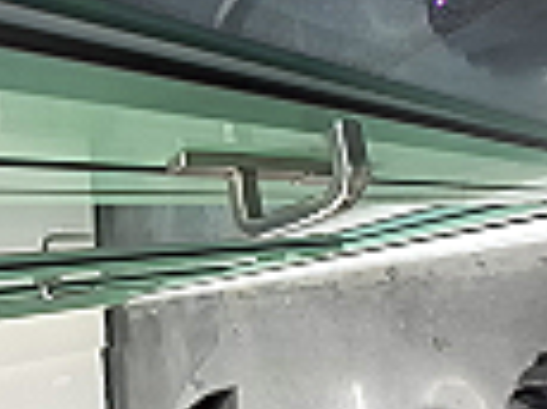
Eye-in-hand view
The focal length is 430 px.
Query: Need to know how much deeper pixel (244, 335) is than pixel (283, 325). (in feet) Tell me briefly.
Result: Estimated 1.1ft.
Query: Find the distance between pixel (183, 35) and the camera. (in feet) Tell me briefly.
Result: About 0.9ft.
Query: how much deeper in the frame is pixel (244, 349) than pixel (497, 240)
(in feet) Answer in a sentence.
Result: Pixel (244, 349) is 4.3ft farther back.
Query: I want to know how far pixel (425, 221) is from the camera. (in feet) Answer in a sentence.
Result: The camera is 4.6ft from pixel (425, 221).
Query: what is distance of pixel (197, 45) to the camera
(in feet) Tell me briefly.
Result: Looks like 0.9ft.
